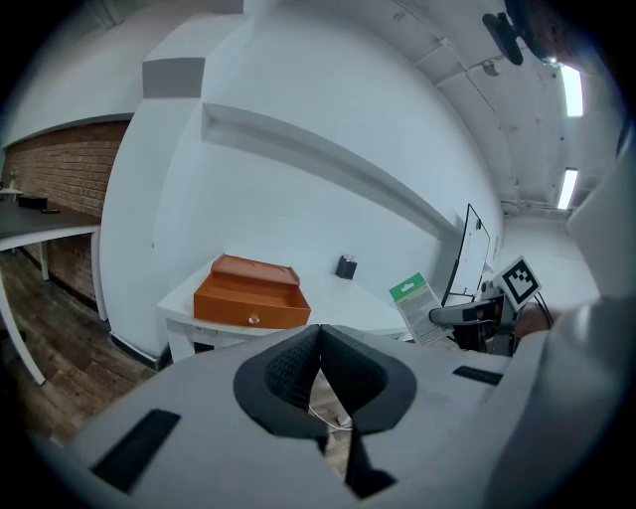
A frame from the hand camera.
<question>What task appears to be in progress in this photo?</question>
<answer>Handling a green and white package</answer>
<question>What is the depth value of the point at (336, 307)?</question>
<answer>40.9 centimeters.</answer>
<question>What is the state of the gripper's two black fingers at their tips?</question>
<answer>The tips of the two fingers are closed together.</answer>
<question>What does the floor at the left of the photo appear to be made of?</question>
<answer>The floor appears to be made of wooden planks.</answer>
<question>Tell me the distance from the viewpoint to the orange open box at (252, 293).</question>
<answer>30.6 centimeters from the camera.</answer>
